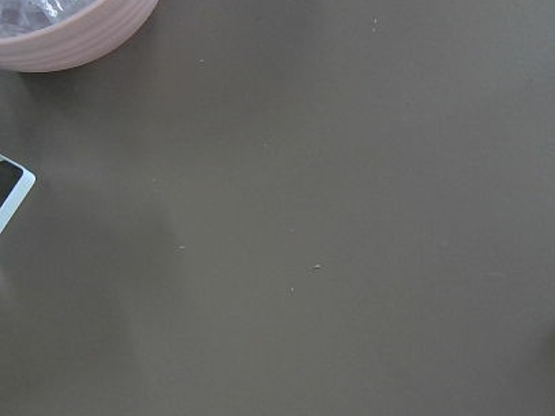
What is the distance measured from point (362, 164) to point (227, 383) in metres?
0.168

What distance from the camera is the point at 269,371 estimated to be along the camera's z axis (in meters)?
0.394

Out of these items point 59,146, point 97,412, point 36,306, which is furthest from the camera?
point 59,146

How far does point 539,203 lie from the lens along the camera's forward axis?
0.404m

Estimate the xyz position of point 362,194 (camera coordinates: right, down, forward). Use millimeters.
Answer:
(57, -9, 421)

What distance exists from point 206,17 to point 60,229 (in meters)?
0.186

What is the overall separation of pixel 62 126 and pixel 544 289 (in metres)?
0.347

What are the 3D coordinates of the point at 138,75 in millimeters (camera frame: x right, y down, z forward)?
(-100, -95, 470)

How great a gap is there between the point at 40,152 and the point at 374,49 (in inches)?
9.70

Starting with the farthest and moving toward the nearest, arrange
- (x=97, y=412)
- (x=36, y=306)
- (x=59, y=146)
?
1. (x=59, y=146)
2. (x=36, y=306)
3. (x=97, y=412)

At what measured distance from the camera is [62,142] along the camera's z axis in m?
0.461

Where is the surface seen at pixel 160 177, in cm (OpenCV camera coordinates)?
(-8.0, -2.0, 44.3)

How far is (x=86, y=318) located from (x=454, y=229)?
0.246m

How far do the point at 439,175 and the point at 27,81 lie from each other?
0.304 m

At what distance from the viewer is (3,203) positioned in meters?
0.444

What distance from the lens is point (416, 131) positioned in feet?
1.411

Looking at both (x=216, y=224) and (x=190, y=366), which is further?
(x=216, y=224)

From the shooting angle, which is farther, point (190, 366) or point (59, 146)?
point (59, 146)

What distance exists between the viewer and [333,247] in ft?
1.354

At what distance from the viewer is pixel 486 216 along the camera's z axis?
1.332 feet

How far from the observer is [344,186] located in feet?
1.393

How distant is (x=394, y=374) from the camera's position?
0.383 m

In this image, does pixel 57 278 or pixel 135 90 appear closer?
pixel 57 278
